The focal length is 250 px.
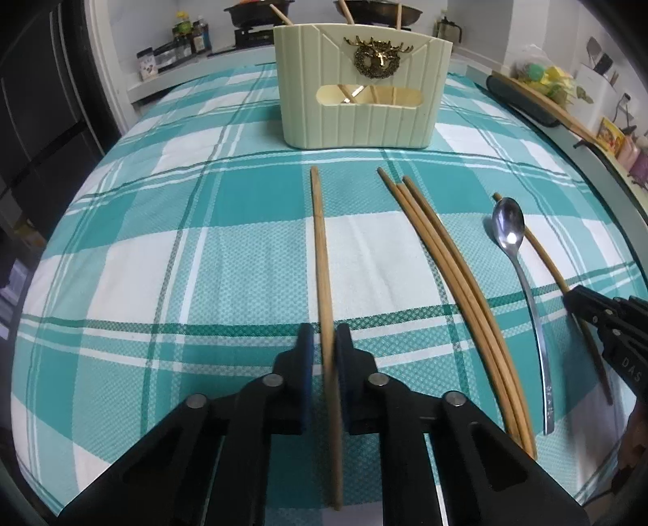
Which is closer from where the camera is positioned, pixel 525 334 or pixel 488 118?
pixel 525 334

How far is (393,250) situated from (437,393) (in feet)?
0.293

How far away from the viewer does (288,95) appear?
0.582ft

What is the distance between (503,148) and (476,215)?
0.629ft

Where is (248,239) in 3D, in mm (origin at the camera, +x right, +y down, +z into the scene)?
(-49, -19, 160)

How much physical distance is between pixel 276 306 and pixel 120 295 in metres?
0.121

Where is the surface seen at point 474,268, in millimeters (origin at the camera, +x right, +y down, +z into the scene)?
(102, 0, 146)

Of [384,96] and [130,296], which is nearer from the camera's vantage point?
[130,296]

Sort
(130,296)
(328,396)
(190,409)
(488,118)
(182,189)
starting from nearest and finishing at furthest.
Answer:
(190,409) → (328,396) → (130,296) → (182,189) → (488,118)

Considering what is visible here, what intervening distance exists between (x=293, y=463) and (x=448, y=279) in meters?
0.132

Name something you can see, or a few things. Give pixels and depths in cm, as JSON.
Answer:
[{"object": "spoon", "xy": [509, 221], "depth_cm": 14.7}, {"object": "lone chopstick", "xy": [321, 251], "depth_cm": 15.3}, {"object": "holder", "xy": [359, 87], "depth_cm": 17.4}, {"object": "cloth", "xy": [122, 251], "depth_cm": 15.9}]

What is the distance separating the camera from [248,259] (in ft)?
0.496

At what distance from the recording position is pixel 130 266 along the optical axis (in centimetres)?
15.0

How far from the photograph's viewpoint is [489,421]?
0.053m

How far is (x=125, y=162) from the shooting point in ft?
0.796

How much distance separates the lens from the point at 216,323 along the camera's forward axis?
0.128m

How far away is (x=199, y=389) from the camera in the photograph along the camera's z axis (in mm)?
108

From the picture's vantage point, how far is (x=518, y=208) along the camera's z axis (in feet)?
0.482
